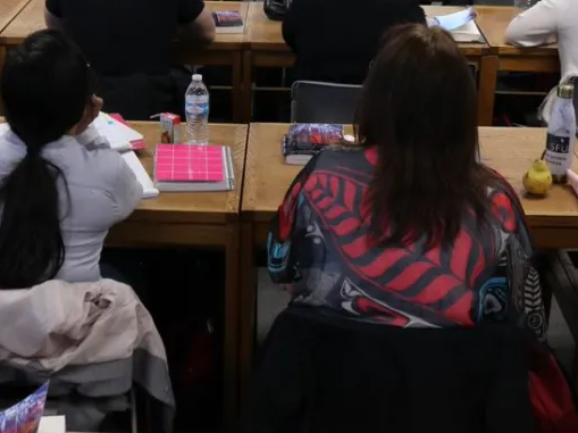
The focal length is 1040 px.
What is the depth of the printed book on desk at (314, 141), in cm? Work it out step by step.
Edges: (282, 141), (343, 141)
Physical size ≈ 16.7 cm
Size in pixels = 343 - 282 = 61 px
Distance = focal length · physical size / size in pixels = 1040 · 16.7 / 61 = 284.7 cm
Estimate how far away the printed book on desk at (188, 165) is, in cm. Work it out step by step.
Edges: (153, 168), (233, 167)
Physical size ≈ 20.4 cm
Size in pixels = √((233 - 153)² + (168 - 167)²) = 80 px
Distance = focal length · physical size / size in pixels = 1040 · 20.4 / 80 = 265.2 cm
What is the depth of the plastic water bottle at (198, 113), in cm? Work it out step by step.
Edges: (196, 73), (196, 144)
Physical size ≈ 20.0 cm
Size in pixels = 144 - 73 = 71 px
Distance = focal length · physical size / size in pixels = 1040 · 20.0 / 71 = 293.0 cm
